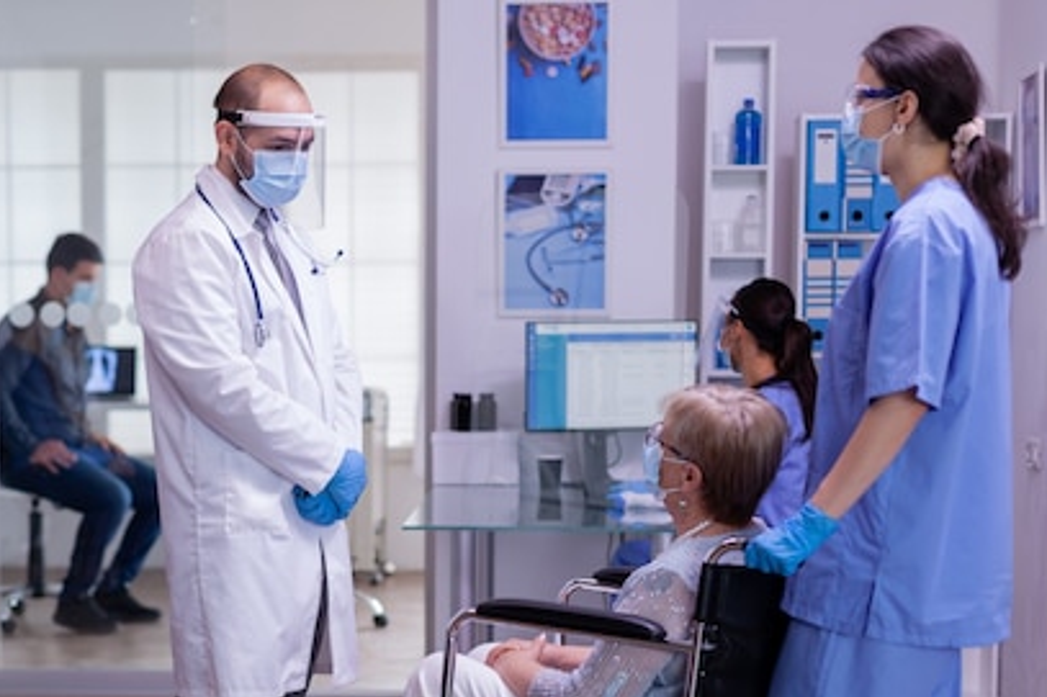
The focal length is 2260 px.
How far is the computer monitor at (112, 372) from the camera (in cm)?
611.7
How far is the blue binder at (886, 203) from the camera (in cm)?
597.3
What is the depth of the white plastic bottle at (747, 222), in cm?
605.1
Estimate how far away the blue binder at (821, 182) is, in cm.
598.0
